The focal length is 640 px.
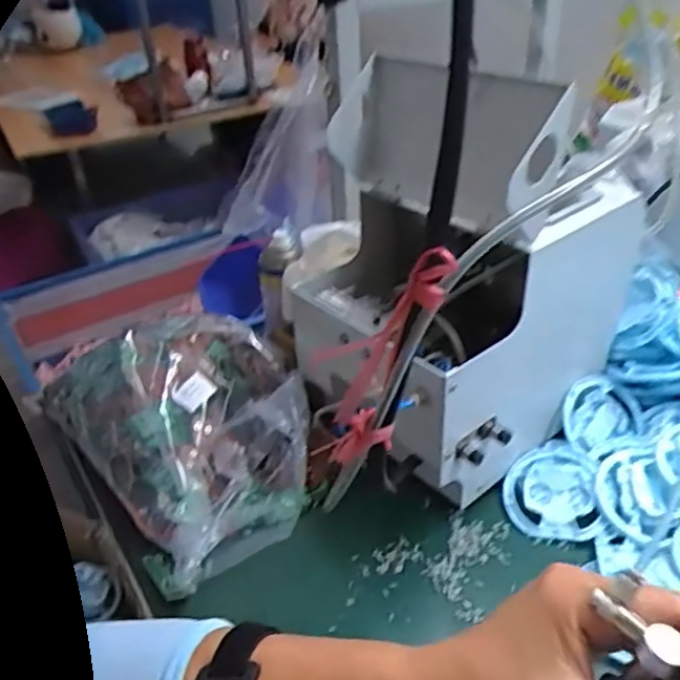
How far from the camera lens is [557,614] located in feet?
0.841

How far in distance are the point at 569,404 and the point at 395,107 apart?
0.365 meters

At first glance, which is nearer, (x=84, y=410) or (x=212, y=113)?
(x=84, y=410)

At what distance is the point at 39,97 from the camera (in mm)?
2086

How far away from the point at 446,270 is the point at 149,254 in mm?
1680

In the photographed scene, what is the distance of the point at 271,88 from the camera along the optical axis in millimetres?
2070

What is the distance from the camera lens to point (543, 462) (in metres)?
0.676

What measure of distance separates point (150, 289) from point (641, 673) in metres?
1.744

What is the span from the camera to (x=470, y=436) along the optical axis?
1.980 ft

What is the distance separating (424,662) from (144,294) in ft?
5.554

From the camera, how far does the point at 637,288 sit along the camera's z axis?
2.399 feet

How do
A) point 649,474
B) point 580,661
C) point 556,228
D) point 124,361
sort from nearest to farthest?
1. point 580,661
2. point 556,228
3. point 649,474
4. point 124,361

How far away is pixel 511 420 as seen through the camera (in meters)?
0.636

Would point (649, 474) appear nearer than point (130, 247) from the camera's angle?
Yes

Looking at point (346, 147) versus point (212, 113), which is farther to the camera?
point (212, 113)

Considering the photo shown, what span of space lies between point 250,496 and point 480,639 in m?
0.417

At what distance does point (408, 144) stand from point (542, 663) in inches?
18.18

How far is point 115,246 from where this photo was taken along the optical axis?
6.750ft

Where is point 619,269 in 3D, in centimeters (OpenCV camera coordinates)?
(29.2, -7.4, 67.3)

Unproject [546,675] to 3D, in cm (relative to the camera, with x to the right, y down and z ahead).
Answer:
(7.9, 12.9, 24.8)

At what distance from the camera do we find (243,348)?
2.422 ft

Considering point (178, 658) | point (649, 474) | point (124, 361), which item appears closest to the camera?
point (178, 658)

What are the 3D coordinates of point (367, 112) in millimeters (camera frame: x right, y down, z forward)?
(27, -218, 618)
